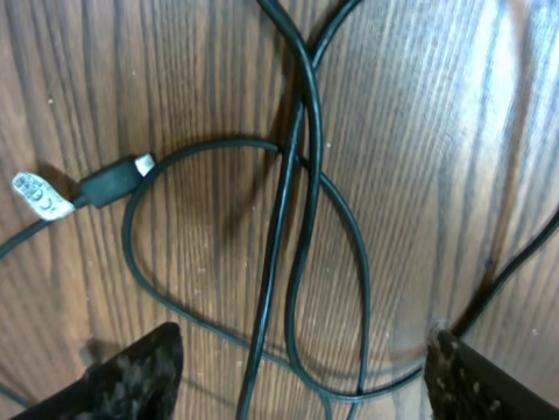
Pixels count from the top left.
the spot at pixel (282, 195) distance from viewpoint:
0.146 meters
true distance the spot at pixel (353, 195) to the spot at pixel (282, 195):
0.031 meters
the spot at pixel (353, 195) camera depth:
0.155 meters
